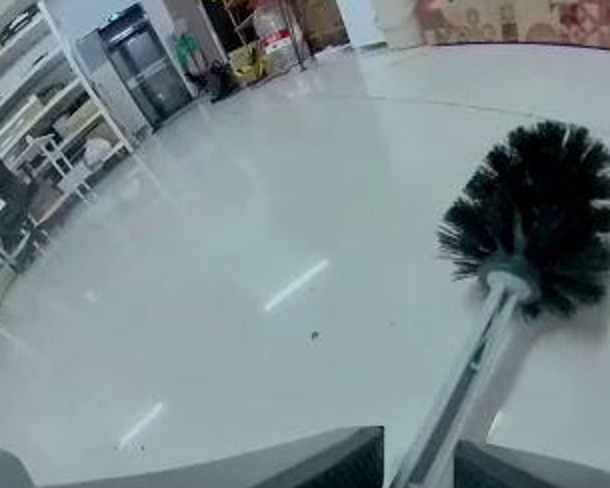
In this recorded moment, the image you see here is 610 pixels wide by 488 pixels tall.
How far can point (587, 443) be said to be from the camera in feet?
0.21

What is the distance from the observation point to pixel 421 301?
0.516 ft

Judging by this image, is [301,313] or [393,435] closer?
[393,435]

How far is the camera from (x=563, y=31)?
1.332ft

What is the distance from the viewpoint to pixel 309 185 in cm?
34.6

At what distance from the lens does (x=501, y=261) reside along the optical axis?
107 mm

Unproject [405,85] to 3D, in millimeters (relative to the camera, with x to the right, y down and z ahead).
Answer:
(165, -302, 521)

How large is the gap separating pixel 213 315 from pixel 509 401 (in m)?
0.22

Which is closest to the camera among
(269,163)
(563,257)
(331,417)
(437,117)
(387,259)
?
(563,257)

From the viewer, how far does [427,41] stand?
788 mm

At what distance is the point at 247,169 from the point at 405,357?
438 mm

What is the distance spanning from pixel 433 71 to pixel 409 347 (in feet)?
1.96

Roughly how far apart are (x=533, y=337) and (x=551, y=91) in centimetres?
36.5

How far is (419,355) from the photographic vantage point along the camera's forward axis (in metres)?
0.13

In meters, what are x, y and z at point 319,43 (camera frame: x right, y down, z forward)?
(0.008, -1.481, 2.135)

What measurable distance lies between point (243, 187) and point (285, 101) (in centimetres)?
55.8

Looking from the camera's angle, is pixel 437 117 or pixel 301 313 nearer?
pixel 301 313

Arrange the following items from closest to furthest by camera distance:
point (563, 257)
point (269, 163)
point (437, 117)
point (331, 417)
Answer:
1. point (563, 257)
2. point (331, 417)
3. point (437, 117)
4. point (269, 163)

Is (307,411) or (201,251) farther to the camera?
(201,251)

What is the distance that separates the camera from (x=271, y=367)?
0.18 metres

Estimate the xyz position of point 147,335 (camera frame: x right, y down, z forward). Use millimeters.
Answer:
(-157, 81, 295)

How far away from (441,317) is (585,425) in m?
0.09

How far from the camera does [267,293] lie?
23.6 cm
